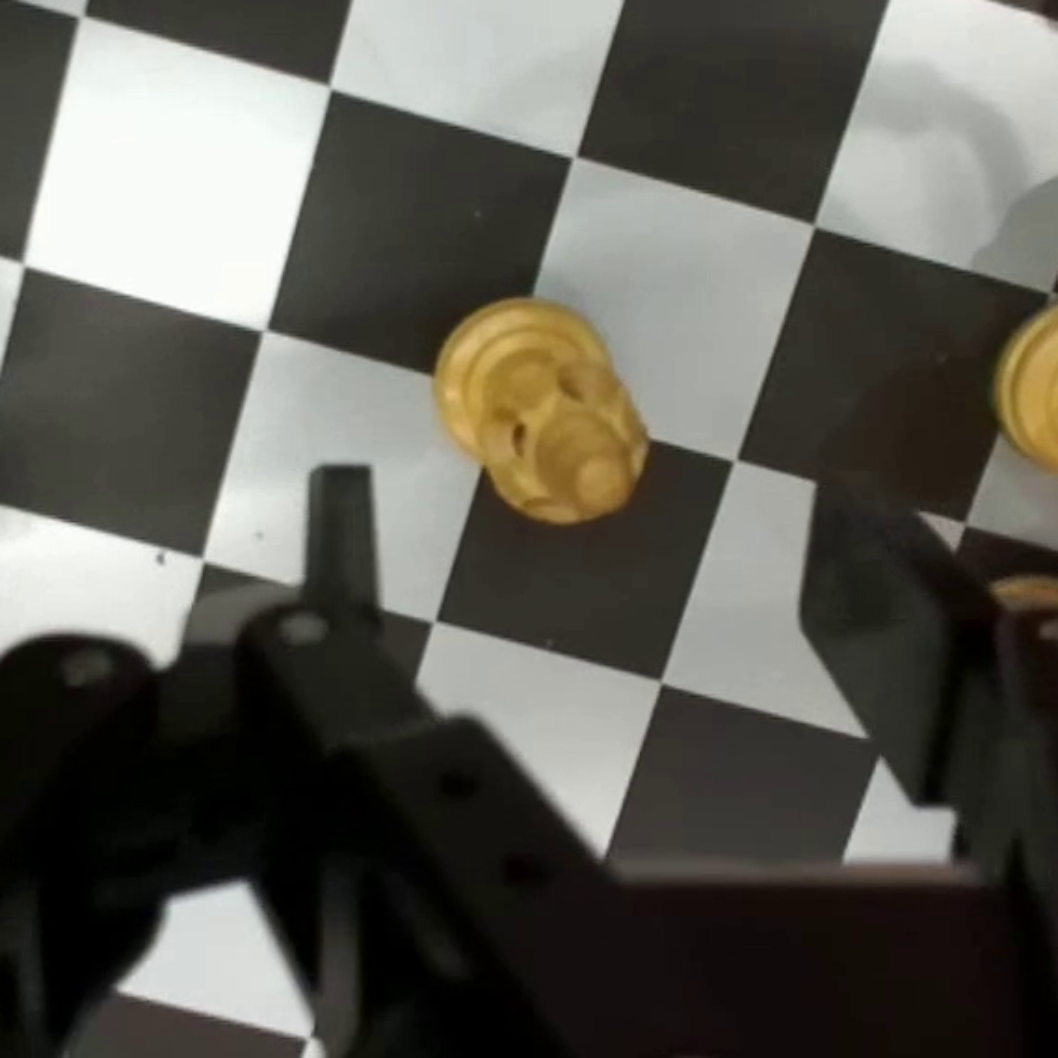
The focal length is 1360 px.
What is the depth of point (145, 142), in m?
0.212
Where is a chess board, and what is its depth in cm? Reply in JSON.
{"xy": [566, 12], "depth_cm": 20.8}
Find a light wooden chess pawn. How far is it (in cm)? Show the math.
Pixel: (532, 398)
Edge pixels: (474, 459), (612, 367)
Size in pixels = sqrt((612 - 474)^2 + (459 - 367)^2) = 166 px
True size ≈ 2.2 cm
Distance from the camera = focal length * true size / size in pixels = 1360 * 2.2 / 166 = 18.0 cm
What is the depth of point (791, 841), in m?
0.233
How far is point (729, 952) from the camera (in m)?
0.083
